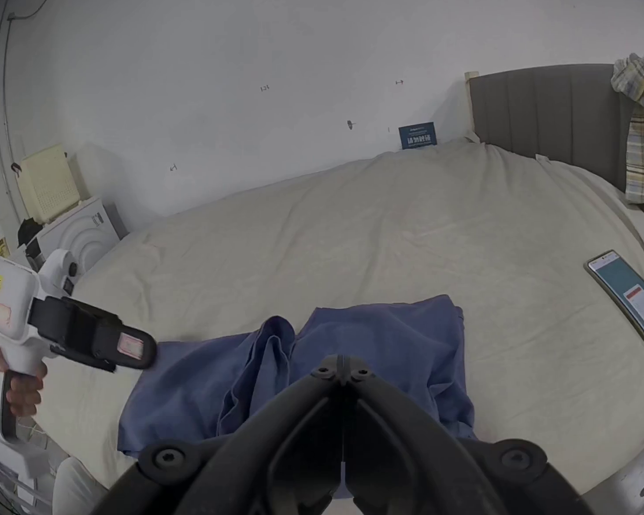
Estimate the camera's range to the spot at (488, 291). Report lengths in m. about 0.260 meters
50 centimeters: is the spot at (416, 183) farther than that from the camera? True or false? true
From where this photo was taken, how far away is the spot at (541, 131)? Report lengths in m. about 0.464 meters
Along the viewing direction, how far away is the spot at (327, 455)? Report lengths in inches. about 2.9 inches
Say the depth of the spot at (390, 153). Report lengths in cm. about 101.6 centimeters
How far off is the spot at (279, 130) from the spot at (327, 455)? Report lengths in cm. about 121.8 centimeters
